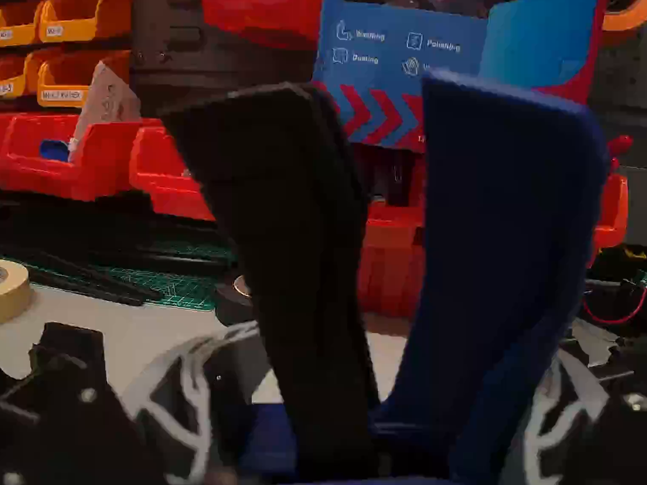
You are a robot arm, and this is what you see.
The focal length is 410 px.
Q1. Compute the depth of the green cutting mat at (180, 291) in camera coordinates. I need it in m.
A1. approximately 0.39 m

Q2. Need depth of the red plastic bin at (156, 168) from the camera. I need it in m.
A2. approximately 0.35 m

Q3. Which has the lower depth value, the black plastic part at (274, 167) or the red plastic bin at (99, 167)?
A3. the black plastic part

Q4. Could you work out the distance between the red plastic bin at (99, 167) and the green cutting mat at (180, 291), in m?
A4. approximately 0.14 m

